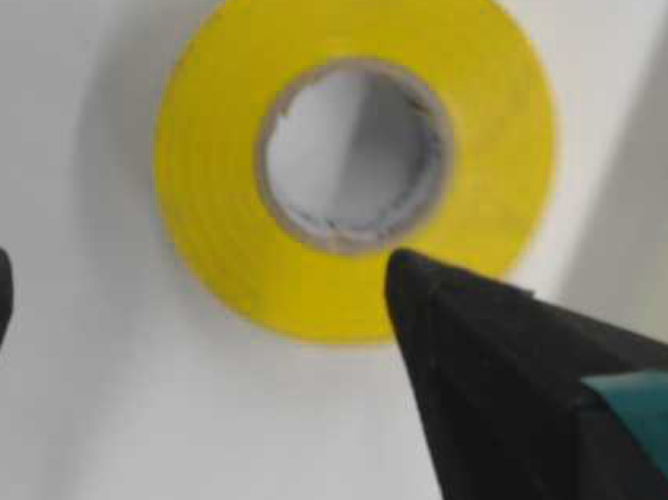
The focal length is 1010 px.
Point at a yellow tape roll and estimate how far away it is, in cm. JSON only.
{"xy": [381, 8], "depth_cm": 17.4}
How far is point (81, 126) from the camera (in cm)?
20.3
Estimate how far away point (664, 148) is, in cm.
20.1
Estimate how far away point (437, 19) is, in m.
0.174
